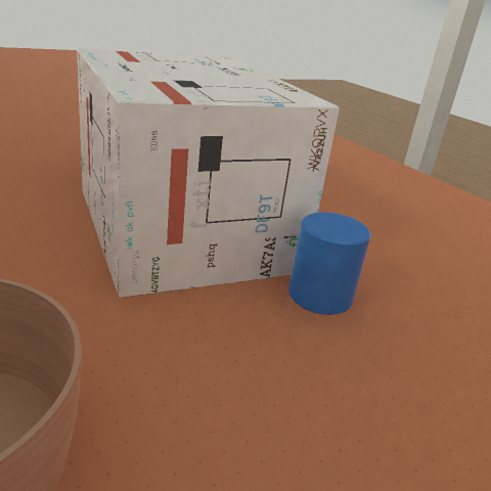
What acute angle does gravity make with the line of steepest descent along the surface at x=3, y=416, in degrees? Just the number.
90

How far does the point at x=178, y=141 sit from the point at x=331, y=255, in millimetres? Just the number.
86

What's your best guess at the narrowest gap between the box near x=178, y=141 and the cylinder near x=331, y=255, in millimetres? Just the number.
5

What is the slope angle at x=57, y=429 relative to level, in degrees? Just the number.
86

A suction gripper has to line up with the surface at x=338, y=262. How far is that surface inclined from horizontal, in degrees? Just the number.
90

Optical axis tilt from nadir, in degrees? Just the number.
62

